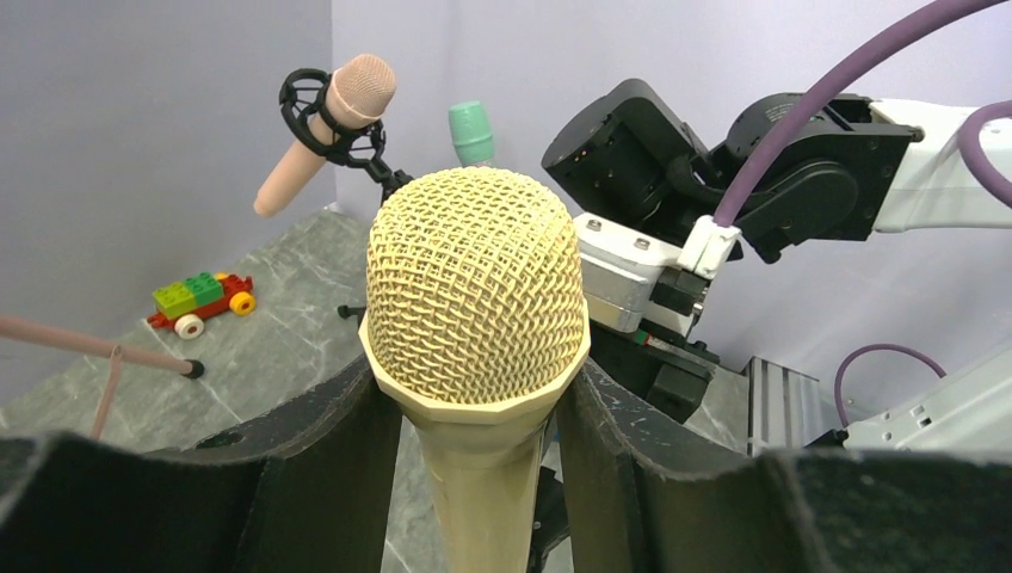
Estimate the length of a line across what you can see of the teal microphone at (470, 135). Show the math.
Physical size ~ 4.4 cm
Endpoints: (451, 139), (491, 131)
Size in the image = sqrt((491 - 451)**2 + (139 - 131)**2) = 41 px
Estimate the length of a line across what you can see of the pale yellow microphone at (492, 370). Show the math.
Physical size ~ 4.1 cm
Endpoints: (372, 370), (577, 370)
Size in the image = 577 - 372 = 205 px
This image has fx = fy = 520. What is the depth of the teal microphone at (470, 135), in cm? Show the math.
Distance from the camera = focal length * physical size / size in the image = 520 * 4.4 / 41 = 55.8 cm
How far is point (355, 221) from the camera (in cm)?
83.4
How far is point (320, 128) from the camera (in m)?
0.432
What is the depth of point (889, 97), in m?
0.512
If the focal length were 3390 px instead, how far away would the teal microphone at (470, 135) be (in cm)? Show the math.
Distance from the camera = focal length * physical size / size in the image = 3390 * 4.4 / 41 = 363.8 cm
